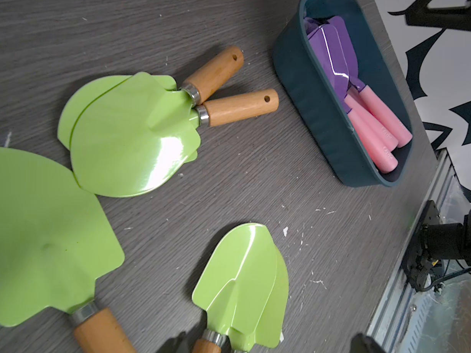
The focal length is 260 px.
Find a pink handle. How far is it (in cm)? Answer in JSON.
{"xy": [384, 114], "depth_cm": 36.8}
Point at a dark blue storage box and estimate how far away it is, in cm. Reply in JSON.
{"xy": [328, 2], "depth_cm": 32.9}
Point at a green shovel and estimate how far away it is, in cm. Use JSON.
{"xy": [31, 240], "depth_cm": 15.9}
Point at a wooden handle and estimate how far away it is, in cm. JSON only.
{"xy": [105, 344], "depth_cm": 16.0}
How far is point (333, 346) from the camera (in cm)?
31.6
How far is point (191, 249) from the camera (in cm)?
22.5
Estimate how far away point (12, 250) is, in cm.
15.2
